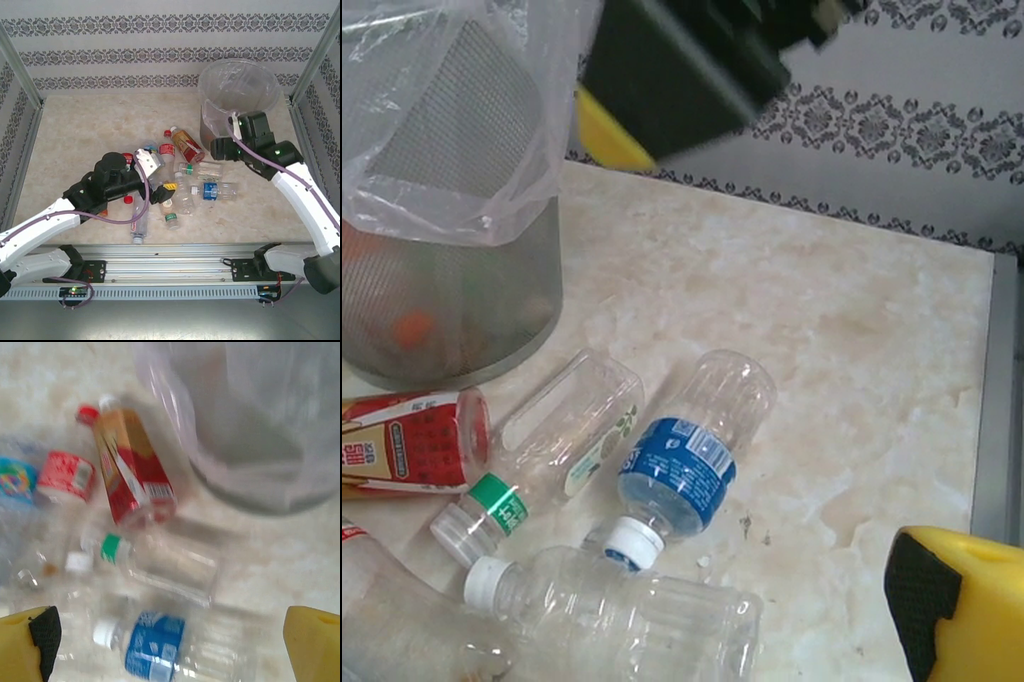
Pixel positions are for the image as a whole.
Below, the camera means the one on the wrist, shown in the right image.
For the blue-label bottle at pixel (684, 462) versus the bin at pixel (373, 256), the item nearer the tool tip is the blue-label bottle.
